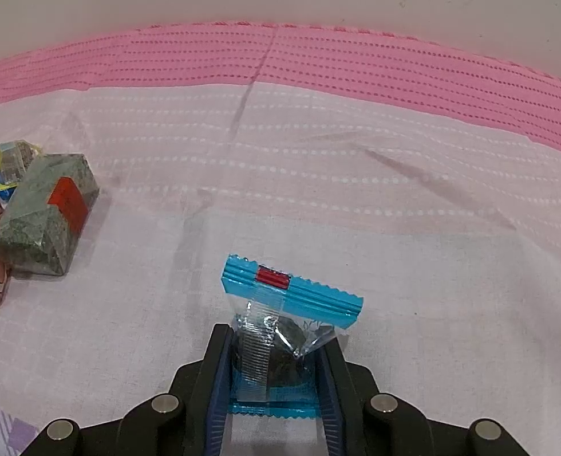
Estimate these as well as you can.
spatial distance the tablecloth at column 389, row 202 to the blue-ended sweet at column 281, row 344	10 cm.
the point at column 232, row 36 / the point at column 418, row 372 distance	33 cm.
farther of the blue-ended sweet at column 281, row 344 and the tablecloth at column 389, row 202	The tablecloth.
the point at column 241, row 122 distance from viewpoint	22 cm.
distance camera to the point at column 232, row 36	32 cm.
closer one (the point at column 418, row 372, the point at column 430, row 144)	The point at column 418, row 372.
depth at the point at column 397, row 304	14 cm.
